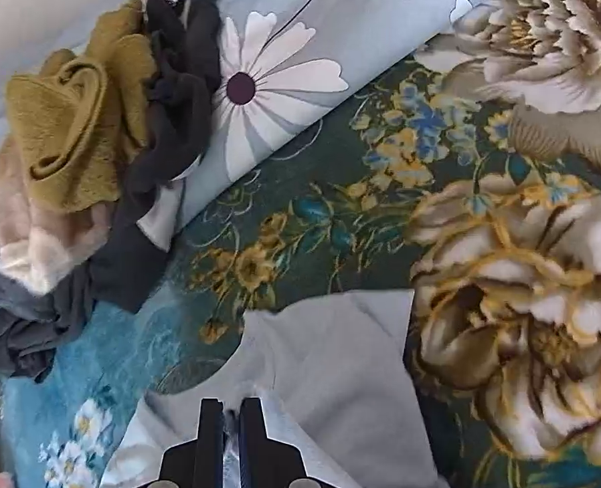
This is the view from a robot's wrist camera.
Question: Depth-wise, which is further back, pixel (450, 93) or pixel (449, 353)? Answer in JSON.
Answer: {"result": "pixel (450, 93)"}

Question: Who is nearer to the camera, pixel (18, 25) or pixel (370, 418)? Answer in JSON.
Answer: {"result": "pixel (370, 418)"}

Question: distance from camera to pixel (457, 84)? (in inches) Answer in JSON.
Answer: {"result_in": 12.3}

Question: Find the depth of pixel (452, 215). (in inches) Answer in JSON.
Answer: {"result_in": 11.0}

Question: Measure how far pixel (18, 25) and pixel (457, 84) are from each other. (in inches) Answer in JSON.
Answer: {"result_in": 63.2}

